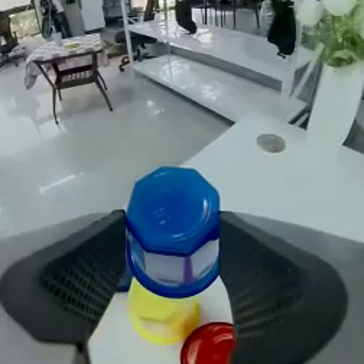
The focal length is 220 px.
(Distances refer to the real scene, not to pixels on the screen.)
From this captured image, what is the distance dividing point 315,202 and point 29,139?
2.153 m

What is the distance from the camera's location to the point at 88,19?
3846 millimetres

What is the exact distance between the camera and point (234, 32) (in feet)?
5.379

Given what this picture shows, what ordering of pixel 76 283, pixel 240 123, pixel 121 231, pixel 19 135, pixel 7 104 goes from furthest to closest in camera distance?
pixel 7 104, pixel 19 135, pixel 240 123, pixel 121 231, pixel 76 283

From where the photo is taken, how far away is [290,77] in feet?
3.286

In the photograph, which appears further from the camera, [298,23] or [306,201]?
[298,23]

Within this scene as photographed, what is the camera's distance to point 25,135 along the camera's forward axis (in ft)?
5.798

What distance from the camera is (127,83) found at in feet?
7.897

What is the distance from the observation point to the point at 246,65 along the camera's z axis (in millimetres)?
1153

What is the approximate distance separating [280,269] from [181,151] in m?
1.570

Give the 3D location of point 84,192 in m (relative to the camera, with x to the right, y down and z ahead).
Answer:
(-0.627, 0.093, 1.385)

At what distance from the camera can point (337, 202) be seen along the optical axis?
321 millimetres

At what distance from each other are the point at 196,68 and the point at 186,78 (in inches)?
13.19

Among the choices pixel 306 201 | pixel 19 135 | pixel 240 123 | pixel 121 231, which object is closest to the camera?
pixel 121 231

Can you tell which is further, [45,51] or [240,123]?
[45,51]

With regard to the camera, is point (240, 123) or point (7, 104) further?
point (7, 104)

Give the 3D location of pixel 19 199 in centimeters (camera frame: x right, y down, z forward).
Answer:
(-108.5, 18.6, 132.0)

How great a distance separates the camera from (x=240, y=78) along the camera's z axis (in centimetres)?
207.3

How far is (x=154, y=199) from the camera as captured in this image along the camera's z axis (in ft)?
0.358

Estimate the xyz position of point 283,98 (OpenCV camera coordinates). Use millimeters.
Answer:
(592, -444, 1120)

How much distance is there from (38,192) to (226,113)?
151.1 cm

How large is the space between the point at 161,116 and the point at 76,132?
788 mm

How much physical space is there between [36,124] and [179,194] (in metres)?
2.317
